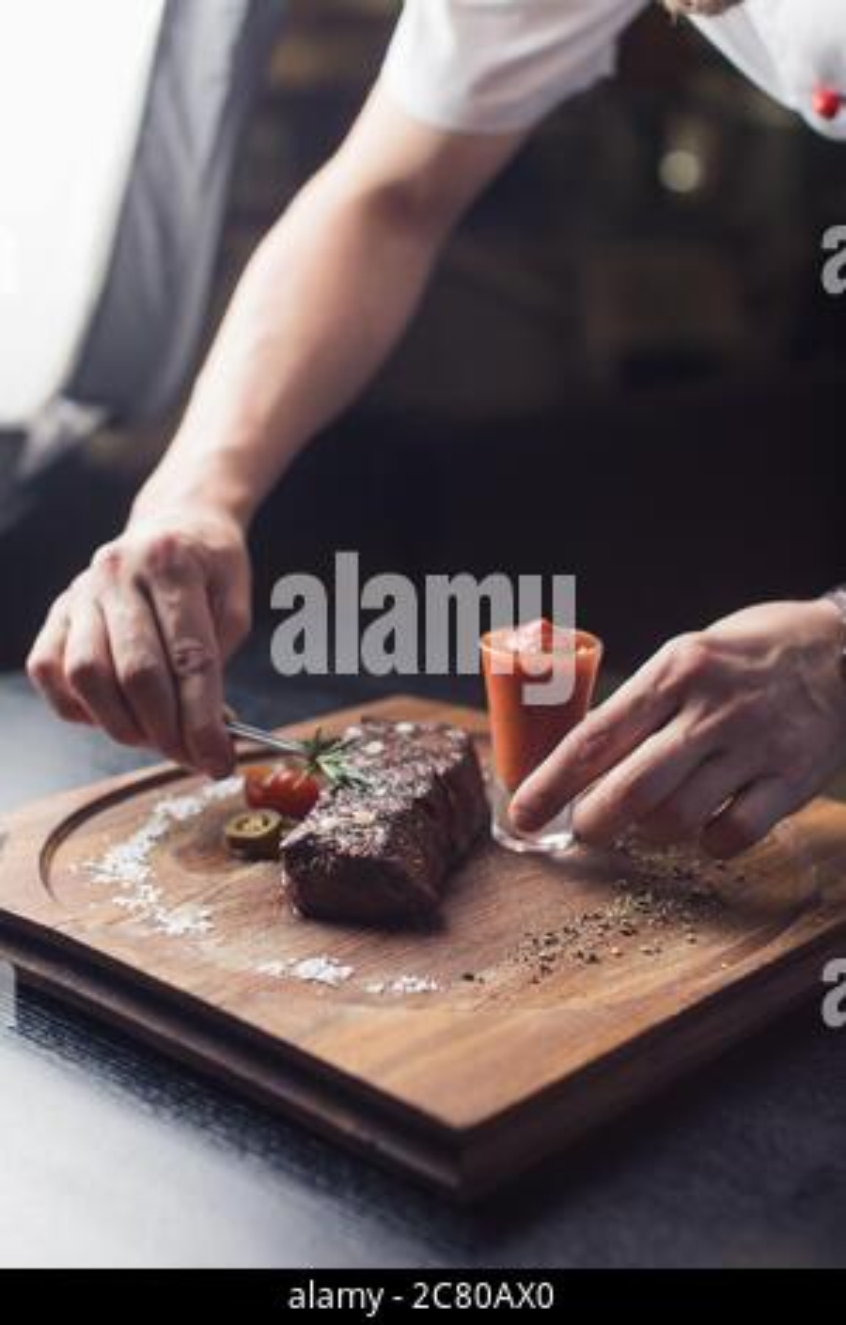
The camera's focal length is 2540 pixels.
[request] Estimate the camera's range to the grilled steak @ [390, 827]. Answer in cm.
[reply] 106.7 cm
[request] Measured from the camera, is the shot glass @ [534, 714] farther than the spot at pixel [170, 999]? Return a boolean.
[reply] true
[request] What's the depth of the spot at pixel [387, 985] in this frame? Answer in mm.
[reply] 993 mm
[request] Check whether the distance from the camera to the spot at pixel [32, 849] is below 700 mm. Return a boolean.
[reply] false
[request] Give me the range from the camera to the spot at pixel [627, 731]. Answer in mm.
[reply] 1043 mm
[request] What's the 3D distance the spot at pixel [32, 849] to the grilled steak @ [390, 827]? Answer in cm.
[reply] 16.2 cm
